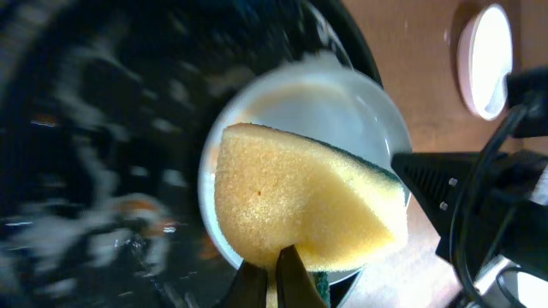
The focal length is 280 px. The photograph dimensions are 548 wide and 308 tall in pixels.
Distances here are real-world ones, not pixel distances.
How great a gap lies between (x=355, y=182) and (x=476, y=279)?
16.3 cm

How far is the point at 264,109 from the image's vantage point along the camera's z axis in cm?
23.3

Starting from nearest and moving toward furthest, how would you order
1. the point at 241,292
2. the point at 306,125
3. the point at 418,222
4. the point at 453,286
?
1. the point at 241,292
2. the point at 306,125
3. the point at 418,222
4. the point at 453,286

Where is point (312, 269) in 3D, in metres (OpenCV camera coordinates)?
(0.011, 0.034, 0.083)

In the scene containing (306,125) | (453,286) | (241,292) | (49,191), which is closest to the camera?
(241,292)

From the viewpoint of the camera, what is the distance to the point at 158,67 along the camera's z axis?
0.198m

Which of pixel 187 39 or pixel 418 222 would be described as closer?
pixel 187 39

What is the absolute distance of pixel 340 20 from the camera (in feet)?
0.926

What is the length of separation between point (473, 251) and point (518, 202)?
0.041 meters

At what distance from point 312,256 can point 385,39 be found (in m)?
0.349

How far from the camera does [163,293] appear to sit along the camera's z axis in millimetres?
206

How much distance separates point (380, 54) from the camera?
1.143ft

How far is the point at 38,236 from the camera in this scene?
16.3 cm

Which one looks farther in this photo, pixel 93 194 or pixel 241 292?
pixel 93 194

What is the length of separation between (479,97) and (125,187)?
0.595 metres

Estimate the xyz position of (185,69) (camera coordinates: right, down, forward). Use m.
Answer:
(-0.067, -0.064, 0.209)

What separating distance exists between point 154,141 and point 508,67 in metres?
0.668

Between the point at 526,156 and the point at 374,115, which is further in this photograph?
the point at 374,115

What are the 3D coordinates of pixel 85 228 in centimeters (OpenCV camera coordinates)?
(-12.2, 4.7, 17.7)

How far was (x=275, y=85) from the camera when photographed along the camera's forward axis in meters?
0.230

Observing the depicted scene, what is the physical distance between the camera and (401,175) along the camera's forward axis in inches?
10.12

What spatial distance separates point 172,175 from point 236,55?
0.366 feet

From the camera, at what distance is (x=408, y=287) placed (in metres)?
0.407
